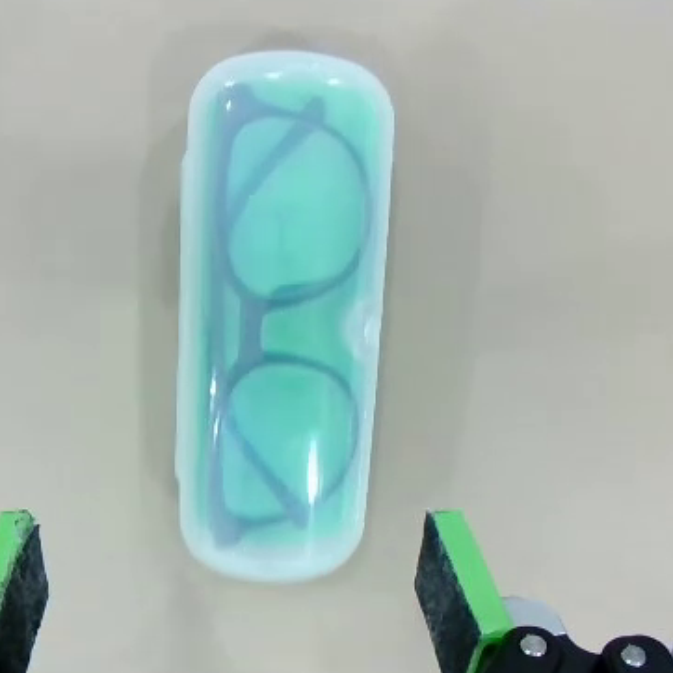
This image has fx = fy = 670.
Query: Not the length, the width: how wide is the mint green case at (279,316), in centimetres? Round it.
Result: 7
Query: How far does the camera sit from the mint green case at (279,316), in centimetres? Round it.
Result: 20
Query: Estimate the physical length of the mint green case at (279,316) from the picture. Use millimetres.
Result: 175
